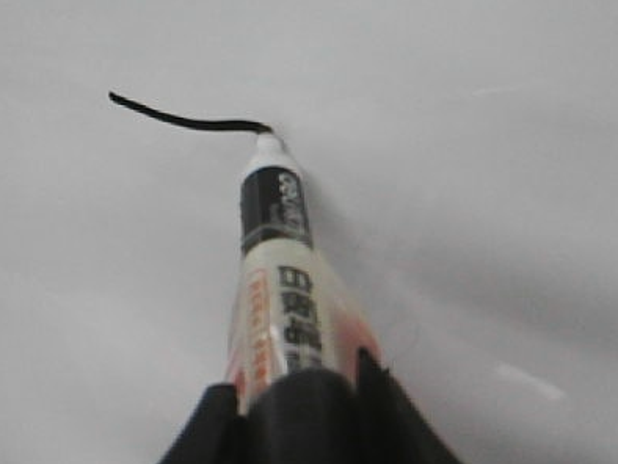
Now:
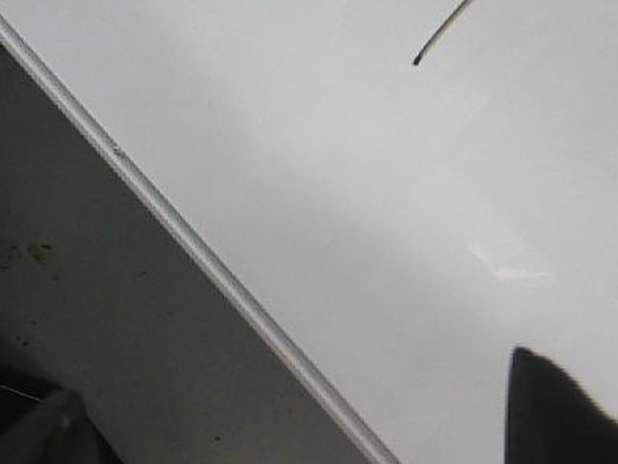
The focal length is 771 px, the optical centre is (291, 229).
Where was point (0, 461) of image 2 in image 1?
on the gripper
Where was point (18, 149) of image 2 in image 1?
out of view
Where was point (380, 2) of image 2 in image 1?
[106, 367]
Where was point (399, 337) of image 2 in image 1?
out of view
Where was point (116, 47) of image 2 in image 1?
out of view
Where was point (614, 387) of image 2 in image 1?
out of view
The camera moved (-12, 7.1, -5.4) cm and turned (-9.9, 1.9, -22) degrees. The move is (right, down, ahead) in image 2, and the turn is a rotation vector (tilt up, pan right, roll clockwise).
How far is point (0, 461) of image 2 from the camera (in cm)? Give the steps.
Same point in image 1: it moves with the camera, so can't triangulate
Estimated depth: about 9.0 cm
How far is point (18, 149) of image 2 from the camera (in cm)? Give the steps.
Same point in image 1: out of view, so can't triangulate
Estimated depth: about 120.7 cm
